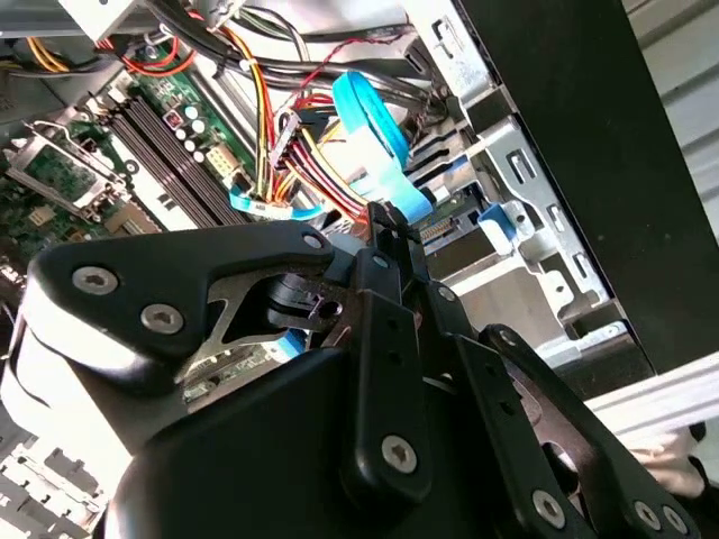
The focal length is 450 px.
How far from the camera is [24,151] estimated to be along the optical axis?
0.992 ft

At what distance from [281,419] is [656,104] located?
136mm

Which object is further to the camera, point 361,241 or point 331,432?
point 361,241

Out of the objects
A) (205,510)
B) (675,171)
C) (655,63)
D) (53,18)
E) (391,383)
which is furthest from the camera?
(655,63)

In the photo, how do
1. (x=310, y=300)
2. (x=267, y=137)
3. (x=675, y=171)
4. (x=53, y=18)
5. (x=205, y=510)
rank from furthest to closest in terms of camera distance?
(x=267, y=137) > (x=53, y=18) > (x=675, y=171) > (x=310, y=300) > (x=205, y=510)

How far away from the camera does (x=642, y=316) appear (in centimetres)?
16.2

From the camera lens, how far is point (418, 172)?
0.22m

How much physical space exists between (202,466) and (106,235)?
35.7 cm

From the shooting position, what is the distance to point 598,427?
3.99 inches

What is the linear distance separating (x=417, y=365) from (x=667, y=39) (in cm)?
29.9

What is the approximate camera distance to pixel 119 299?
0.07 m

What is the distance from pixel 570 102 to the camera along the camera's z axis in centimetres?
13.0

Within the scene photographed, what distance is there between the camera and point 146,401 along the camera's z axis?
69 mm

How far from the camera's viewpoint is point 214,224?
33.7 cm

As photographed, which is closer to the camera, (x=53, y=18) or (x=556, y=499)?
(x=556, y=499)

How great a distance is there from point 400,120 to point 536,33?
16.1 cm

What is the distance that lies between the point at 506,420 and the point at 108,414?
6.7cm

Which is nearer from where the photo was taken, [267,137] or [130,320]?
[130,320]

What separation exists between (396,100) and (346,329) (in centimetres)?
17.0

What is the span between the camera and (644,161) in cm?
13.6

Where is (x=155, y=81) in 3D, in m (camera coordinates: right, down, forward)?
(-0.136, -0.125, 0.295)

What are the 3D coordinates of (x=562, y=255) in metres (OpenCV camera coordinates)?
(0.074, -0.004, 0.160)

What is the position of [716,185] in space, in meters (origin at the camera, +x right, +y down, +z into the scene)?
(0.251, -0.057, 0.308)
